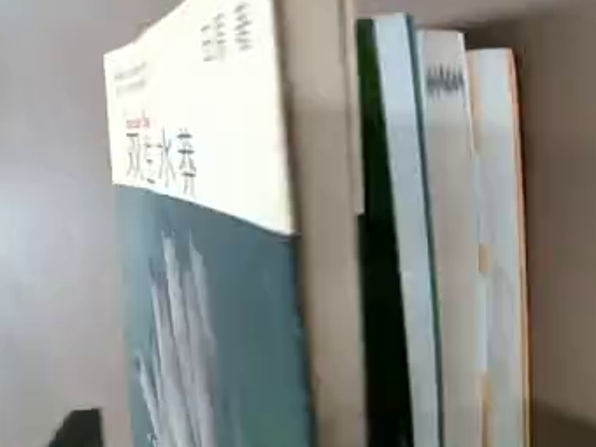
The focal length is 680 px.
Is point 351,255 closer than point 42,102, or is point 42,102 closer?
point 351,255

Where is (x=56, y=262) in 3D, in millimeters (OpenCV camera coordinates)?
(-225, 36, 626)

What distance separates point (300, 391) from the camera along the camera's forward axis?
122 mm

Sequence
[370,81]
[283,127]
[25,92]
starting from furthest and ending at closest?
[25,92]
[370,81]
[283,127]

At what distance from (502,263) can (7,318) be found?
0.88m

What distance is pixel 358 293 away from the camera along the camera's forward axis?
12.2cm

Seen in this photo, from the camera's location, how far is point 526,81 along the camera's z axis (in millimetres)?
162

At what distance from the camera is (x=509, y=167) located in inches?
6.34

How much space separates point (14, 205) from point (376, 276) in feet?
2.46

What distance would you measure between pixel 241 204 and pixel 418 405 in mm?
58

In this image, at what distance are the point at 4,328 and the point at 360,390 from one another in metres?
0.94

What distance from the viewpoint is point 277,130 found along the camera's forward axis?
11.5cm

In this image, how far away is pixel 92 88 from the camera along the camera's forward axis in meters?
0.48

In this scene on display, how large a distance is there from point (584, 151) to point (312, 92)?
71mm

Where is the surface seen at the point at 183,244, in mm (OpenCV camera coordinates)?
(-31, 6, 184)

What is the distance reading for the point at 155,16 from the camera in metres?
0.37

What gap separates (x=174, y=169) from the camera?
0.600 ft

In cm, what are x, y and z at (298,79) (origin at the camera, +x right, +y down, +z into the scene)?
(0.0, -2.4, 11.4)

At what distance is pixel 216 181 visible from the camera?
150 mm

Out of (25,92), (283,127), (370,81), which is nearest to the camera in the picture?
(283,127)

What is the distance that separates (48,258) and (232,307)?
21.83 inches

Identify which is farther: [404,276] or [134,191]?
[134,191]

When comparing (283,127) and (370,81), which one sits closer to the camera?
(283,127)
